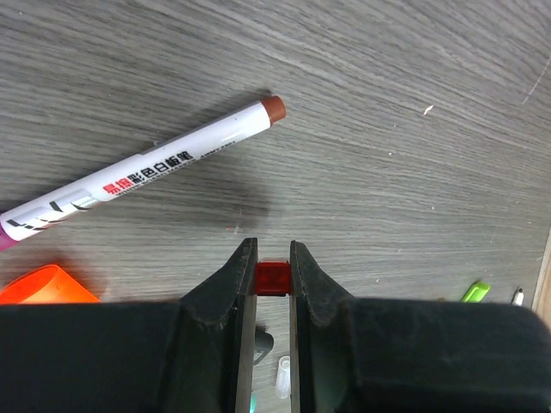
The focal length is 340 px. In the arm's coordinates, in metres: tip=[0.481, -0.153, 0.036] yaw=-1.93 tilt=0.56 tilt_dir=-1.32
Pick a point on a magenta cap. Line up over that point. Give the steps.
Magenta cap: at (6, 241)
Going straight down, the gripper lands at: (256, 227)
Gap right in the image ≈ -0.090 m
Gap up in the image ≈ 0.028 m, ignoring height (the point only appears below the landing spot because of the viewpoint)
Image right, in the arm's axes = (cos(yaw), sin(yaw)) = (cos(-1.93), sin(-1.93)) = (-0.352, -0.936)
Image up, in the arm's axes = (-sin(yaw), cos(yaw)) = (0.936, -0.352)
Move = gap right × image right + gap up × image up = -0.090 × (-0.352, -0.936) + 0.028 × (0.936, -0.352) = (0.058, 0.074) m
Target = tip + move = (0.481, -0.153) + (0.058, 0.074) = (0.539, -0.079) m
Distance to move = √(0.058² + 0.074²) = 0.094 m
Lined up before moving (within 0.02 m)? 0.094 ≥ 0.02, so no
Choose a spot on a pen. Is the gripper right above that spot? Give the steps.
Pen: at (23, 221)
Going straight down, the gripper lands at: (256, 227)
Gap right in the image ≈ -0.083 m
Gap up in the image ≈ 0.034 m
Image right, in the arm's axes = (cos(yaw), sin(yaw)) = (cos(-1.93), sin(-1.93)) = (-0.352, -0.936)
Image up, in the arm's axes = (-sin(yaw), cos(yaw)) = (0.936, -0.352)
Move = gap right × image right + gap up × image up = -0.083 × (-0.352, -0.936) + 0.034 × (0.936, -0.352) = (0.061, 0.066) m
Target = tip + move = (0.481, -0.153) + (0.061, 0.066) = (0.542, -0.087) m
Distance to move = √(0.061² + 0.066²) = 0.090 m
Lined up (within 0.02 m)? 0.090 ≥ 0.02, so no
